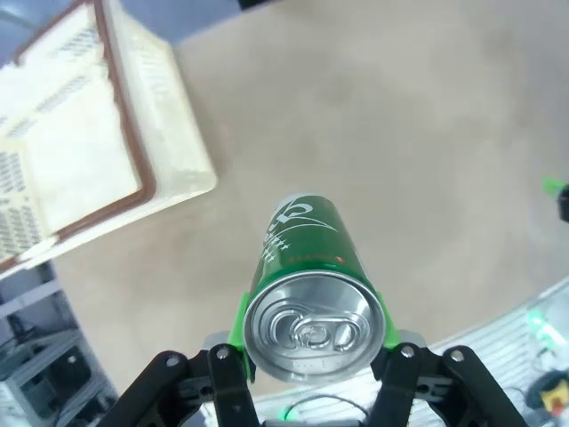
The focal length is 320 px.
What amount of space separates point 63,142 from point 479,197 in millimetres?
707

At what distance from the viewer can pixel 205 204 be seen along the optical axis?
1.543ft

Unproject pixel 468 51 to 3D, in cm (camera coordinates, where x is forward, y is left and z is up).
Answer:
(39.7, -29.0, 26.3)

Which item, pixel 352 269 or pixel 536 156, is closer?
pixel 352 269

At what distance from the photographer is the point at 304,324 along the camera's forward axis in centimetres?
10.5

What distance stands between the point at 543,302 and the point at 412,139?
0.550m

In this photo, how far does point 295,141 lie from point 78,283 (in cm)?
46.9

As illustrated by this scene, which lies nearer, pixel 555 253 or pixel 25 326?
pixel 555 253

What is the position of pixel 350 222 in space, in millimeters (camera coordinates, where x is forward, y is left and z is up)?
(455, -96, -5)

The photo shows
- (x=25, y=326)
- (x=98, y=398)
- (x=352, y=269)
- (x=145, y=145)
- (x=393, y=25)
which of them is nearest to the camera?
(x=352, y=269)

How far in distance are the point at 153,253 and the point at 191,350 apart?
18.1 centimetres

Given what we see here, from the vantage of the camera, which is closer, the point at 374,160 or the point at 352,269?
the point at 352,269

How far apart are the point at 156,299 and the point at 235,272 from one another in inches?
5.96

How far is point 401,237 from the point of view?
451 mm

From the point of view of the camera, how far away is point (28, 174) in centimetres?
48.5

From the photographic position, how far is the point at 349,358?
10.8 cm

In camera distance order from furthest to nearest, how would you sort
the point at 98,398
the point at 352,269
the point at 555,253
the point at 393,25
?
the point at 98,398 > the point at 555,253 > the point at 393,25 > the point at 352,269

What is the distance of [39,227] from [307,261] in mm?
606

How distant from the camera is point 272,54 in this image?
428 mm

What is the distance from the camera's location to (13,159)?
451mm

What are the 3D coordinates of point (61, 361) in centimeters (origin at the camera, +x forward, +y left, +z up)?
(126.1, 113.7, -73.0)

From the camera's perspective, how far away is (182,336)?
50.7cm

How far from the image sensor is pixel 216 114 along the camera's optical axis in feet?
1.472
